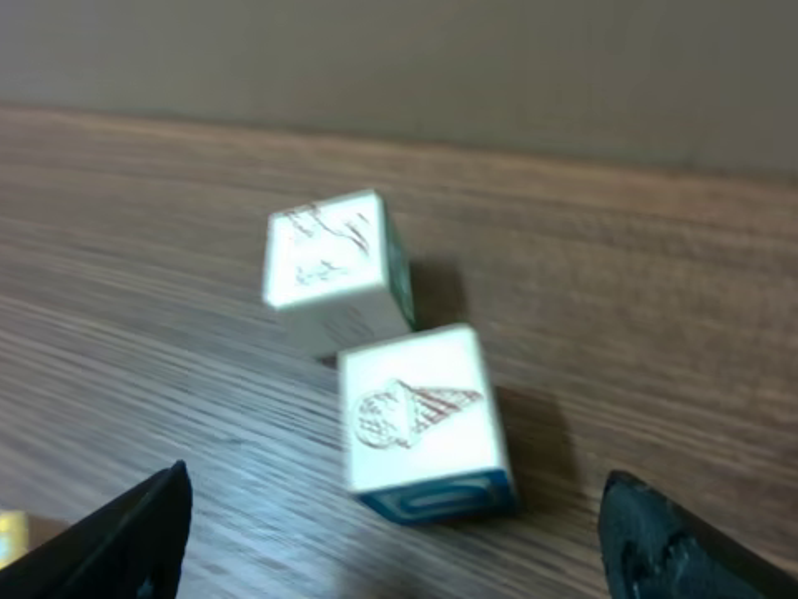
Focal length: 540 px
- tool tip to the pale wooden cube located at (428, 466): 0.8 cm
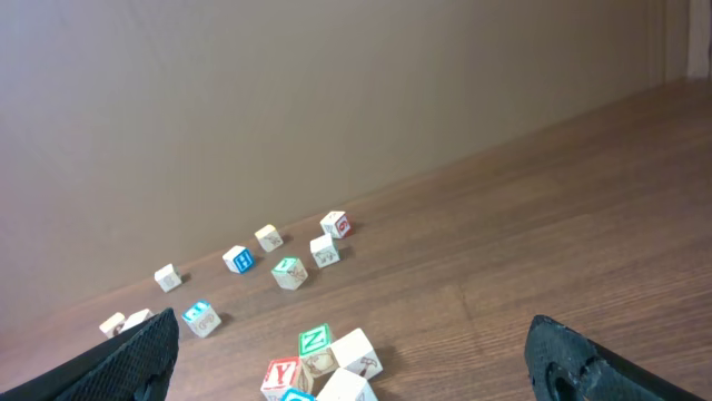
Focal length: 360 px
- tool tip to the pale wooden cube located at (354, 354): 22.4 cm
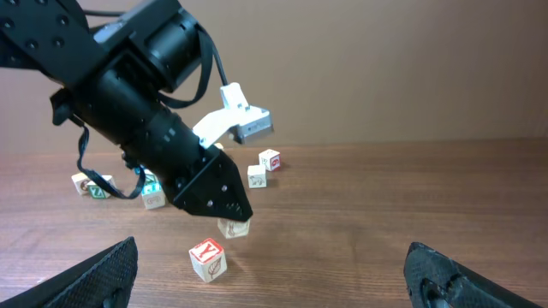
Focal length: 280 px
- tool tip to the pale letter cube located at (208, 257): 23.7 cm
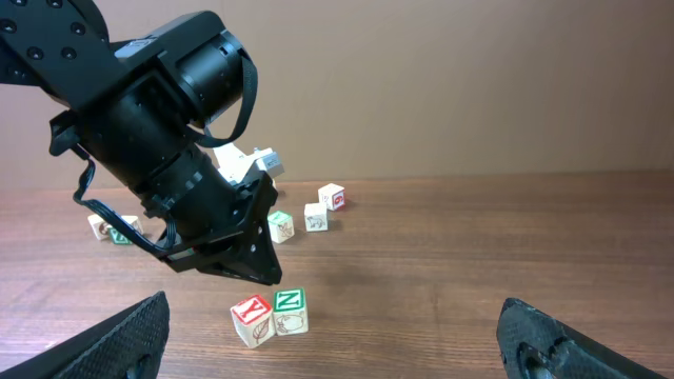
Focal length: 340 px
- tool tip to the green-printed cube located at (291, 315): 24.2 cm
